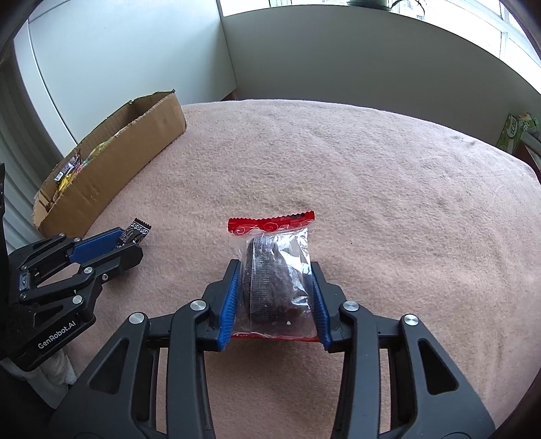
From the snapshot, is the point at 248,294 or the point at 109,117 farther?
the point at 109,117

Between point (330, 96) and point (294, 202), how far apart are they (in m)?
0.652

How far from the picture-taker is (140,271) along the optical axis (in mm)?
142

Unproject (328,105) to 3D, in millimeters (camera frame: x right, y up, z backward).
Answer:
(82, 155, -262)

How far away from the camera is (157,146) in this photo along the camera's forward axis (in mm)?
241

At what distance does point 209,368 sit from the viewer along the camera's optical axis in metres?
0.096

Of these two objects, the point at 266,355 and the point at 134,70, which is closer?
the point at 266,355

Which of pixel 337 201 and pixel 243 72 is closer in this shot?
pixel 337 201

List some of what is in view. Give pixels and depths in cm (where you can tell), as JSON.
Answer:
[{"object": "black packet", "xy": [135, 231], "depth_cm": 14.8}, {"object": "clear snack bag", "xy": [275, 270]}]

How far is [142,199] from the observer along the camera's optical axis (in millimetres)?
193

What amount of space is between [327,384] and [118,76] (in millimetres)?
575

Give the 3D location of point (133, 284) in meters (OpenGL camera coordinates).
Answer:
(-0.112, -0.057, -0.135)

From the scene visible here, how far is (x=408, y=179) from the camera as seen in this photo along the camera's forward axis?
163 mm

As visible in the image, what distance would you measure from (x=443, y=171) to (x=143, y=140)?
13.85 inches

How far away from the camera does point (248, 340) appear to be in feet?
0.347

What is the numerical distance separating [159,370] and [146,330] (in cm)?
7.3

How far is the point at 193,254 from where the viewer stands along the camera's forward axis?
0.479ft

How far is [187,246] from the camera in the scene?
15.1cm
